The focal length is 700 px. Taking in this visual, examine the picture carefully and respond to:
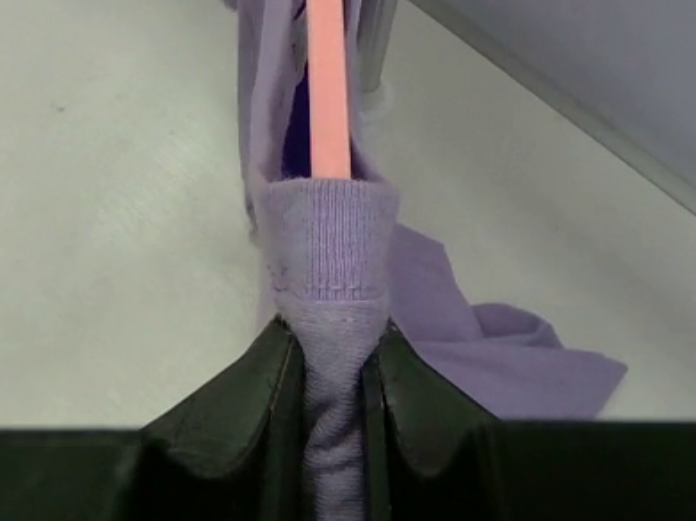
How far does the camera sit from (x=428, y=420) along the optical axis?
0.085 m

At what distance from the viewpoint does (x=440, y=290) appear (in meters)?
0.537

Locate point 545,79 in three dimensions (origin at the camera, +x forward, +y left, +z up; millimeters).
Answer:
(626, -178, 164)

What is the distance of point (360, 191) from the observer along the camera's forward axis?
0.116 meters

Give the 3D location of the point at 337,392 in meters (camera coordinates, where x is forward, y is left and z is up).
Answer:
(0.115, 0.002, -0.021)

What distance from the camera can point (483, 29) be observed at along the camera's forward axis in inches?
24.99

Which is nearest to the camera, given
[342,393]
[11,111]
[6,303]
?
[342,393]

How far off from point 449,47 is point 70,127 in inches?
13.10

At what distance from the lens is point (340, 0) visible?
0.135 metres

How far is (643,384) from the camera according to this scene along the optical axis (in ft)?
1.813

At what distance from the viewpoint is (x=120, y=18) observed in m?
0.589

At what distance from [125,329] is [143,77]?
21.3 cm

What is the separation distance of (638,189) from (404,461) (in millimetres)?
592

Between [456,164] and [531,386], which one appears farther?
[456,164]

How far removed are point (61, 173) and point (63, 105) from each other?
2.38 inches

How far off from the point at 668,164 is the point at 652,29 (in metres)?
0.138

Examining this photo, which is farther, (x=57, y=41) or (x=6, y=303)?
(x=57, y=41)

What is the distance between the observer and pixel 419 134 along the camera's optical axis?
591mm

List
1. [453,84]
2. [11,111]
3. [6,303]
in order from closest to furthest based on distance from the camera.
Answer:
[6,303] → [11,111] → [453,84]

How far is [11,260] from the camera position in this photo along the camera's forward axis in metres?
0.521

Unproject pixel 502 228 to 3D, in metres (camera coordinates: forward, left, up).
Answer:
(0.576, -0.126, 0.027)

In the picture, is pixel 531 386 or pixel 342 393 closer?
pixel 342 393

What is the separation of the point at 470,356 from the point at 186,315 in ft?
0.695
